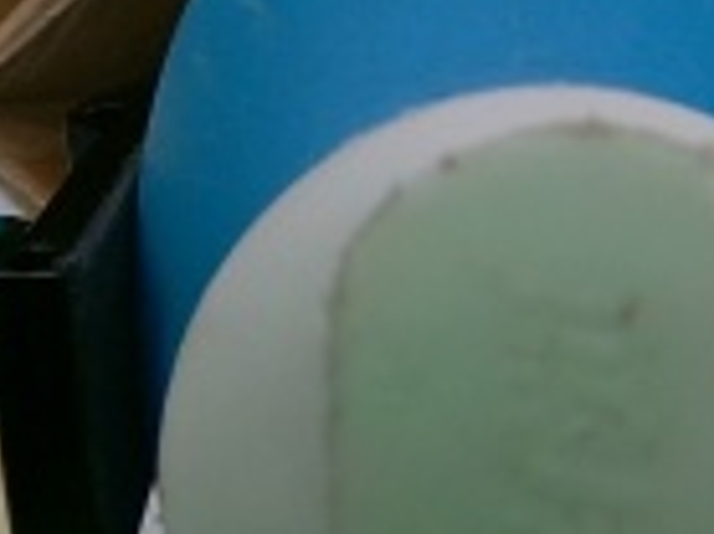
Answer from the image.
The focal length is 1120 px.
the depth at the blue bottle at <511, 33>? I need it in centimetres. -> Roughly 7.5 centimetres from the viewpoint.
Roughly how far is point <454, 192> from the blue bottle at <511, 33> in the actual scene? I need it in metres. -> About 0.019 metres apart.
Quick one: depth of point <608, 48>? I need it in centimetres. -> The depth is 7.5 centimetres.
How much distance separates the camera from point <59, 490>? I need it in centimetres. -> That's 8.7 centimetres.
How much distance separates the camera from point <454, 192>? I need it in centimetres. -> It's roughly 6.1 centimetres from the lens.
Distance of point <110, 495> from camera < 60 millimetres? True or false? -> false
